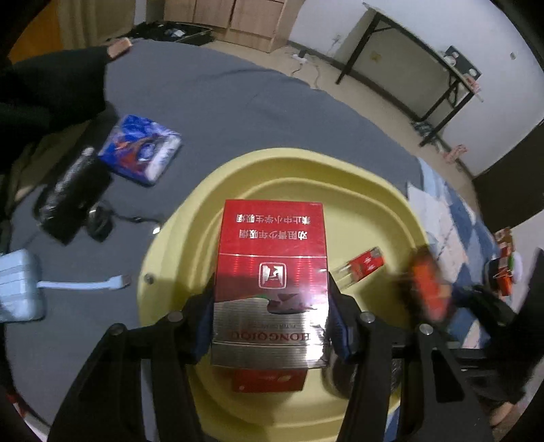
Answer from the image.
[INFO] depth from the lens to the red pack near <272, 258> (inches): 4.0
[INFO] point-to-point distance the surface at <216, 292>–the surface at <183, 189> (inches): 4.9
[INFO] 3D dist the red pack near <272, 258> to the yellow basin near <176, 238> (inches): 2.9
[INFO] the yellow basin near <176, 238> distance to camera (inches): 5.3
